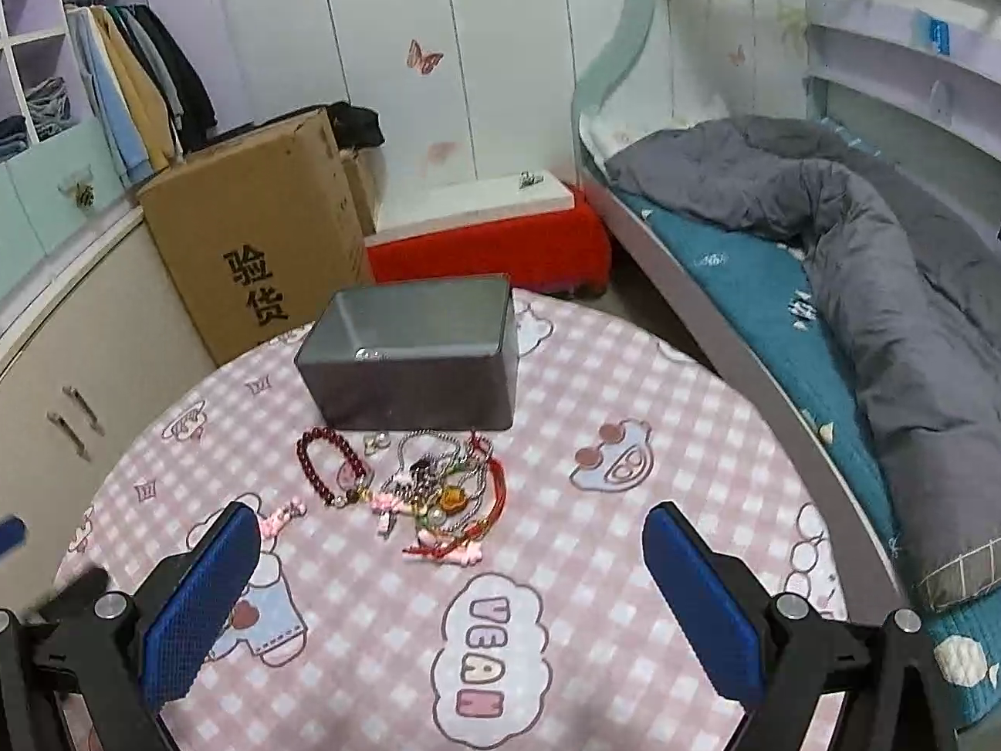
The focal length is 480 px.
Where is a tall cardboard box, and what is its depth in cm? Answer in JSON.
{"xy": [256, 231], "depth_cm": 99.3}
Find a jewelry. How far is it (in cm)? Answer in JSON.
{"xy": [359, 492], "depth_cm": 30.8}
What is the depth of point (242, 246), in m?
1.012
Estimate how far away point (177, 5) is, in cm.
102.2
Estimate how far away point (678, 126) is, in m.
1.456
